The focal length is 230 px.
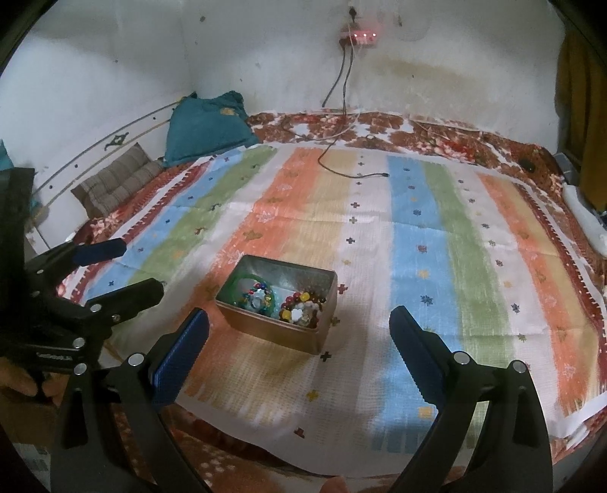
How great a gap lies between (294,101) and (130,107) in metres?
0.827

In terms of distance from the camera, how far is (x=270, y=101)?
1.033 meters

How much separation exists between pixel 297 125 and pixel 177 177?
21.99 inches

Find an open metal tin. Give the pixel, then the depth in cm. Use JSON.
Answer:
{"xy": [326, 303], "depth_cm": 26.6}

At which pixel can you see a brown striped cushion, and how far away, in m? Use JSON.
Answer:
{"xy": [117, 178], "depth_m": 0.654}

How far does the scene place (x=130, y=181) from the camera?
686 millimetres

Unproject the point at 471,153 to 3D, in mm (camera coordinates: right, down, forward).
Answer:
(674, -379, 693)

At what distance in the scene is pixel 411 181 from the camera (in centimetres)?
57.5

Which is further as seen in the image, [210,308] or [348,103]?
[348,103]

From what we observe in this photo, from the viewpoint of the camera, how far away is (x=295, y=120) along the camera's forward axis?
38.18 inches

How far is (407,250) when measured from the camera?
393 millimetres

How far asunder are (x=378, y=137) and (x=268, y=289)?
30.05 inches

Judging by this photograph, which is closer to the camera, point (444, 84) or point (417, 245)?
point (417, 245)

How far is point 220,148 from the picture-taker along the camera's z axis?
830mm

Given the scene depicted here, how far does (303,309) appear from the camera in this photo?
32.8 centimetres

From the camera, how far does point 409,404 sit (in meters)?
0.206

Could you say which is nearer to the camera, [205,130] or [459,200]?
[459,200]

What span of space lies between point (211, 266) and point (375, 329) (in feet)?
0.960

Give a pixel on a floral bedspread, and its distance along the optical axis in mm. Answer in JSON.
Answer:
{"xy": [417, 129], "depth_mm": 808}

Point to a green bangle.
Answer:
(242, 282)

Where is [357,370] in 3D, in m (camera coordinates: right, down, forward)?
(0.067, 0.149, 0.251)
